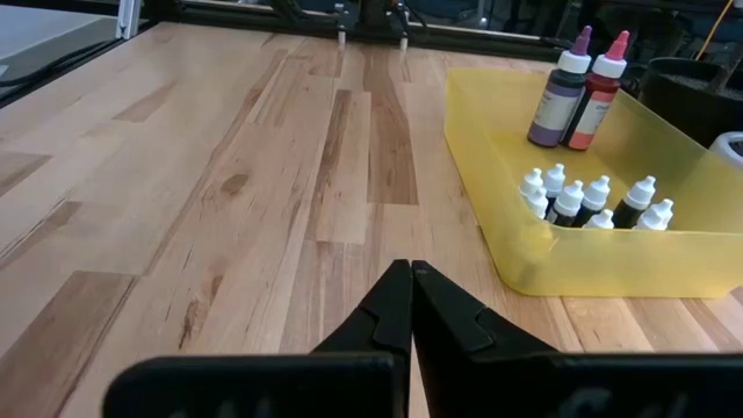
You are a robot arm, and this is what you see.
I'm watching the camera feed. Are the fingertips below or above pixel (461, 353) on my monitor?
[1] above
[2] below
[1]
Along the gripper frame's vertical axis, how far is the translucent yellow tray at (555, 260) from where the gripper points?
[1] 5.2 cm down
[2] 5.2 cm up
[1]
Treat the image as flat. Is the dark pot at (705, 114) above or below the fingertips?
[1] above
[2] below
[1]
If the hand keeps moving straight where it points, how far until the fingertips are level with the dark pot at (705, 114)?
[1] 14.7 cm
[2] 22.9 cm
[2]
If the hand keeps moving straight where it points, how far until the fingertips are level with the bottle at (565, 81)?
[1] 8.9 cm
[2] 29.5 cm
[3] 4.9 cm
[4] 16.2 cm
[2]
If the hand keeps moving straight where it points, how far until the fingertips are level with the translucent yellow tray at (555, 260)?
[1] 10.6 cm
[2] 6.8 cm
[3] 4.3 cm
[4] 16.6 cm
[1]
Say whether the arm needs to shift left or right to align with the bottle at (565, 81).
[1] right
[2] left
[1]
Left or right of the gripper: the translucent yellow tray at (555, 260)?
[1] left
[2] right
[2]
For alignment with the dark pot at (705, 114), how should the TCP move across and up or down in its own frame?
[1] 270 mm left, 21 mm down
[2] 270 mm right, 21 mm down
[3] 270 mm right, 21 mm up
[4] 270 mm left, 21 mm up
[3]
